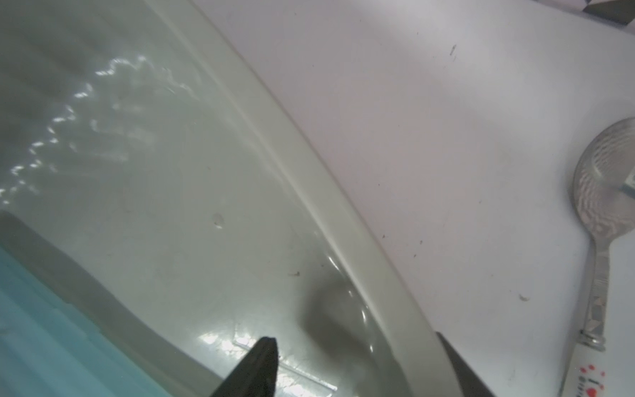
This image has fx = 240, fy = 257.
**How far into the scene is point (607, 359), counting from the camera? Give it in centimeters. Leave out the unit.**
10.5

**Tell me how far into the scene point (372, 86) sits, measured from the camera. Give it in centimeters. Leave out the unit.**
14.8

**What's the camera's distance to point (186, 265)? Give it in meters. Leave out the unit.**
0.134

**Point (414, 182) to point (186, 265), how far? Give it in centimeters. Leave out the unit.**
13.5

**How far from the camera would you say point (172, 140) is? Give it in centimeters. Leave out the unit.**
13.9

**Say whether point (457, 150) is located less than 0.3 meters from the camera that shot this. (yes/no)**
Yes.

